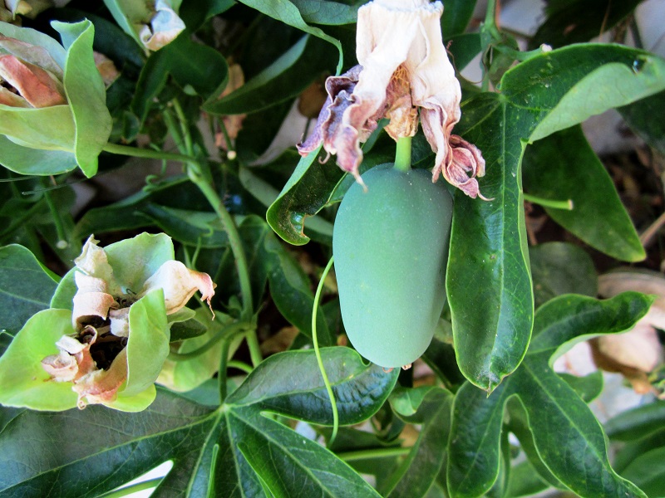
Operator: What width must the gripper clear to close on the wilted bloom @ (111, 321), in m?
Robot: 0.047
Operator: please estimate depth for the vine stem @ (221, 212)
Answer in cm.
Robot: 31.9
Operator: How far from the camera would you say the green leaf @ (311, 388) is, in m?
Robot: 0.283
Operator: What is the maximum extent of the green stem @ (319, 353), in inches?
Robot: 2.5
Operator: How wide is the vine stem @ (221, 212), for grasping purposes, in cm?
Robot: 0.4
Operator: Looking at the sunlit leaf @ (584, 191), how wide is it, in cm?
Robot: 2.8
